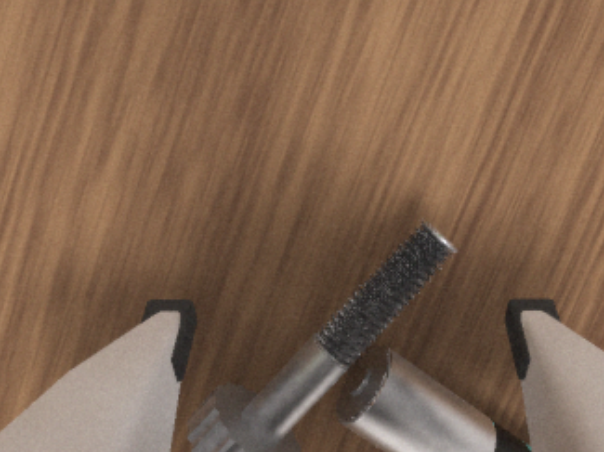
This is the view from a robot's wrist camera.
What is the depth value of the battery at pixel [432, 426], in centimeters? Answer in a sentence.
The depth is 13.1 centimeters.
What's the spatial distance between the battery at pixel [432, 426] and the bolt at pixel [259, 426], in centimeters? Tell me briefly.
About 3.5 centimeters, straight-line.
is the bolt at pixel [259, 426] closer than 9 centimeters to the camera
no
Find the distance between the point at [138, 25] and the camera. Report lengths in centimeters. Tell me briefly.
Roughly 12.3 centimeters.
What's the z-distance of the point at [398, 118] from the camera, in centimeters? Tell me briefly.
Depth: 13.1 centimeters.
